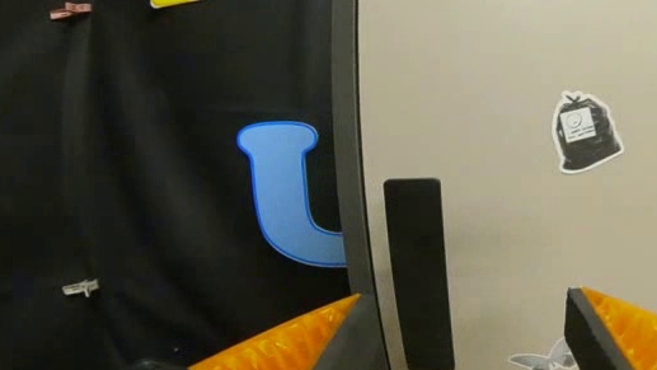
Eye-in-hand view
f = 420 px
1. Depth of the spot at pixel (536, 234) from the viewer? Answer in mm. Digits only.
218
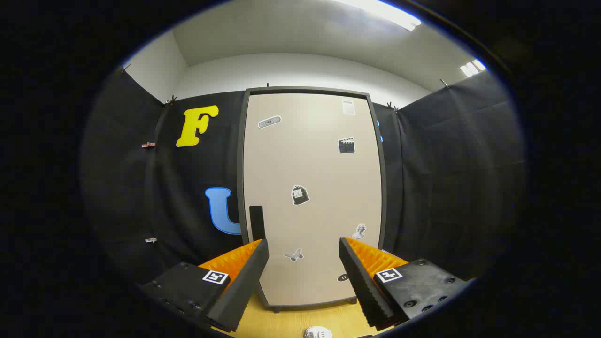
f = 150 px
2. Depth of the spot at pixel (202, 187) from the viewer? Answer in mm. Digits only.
679
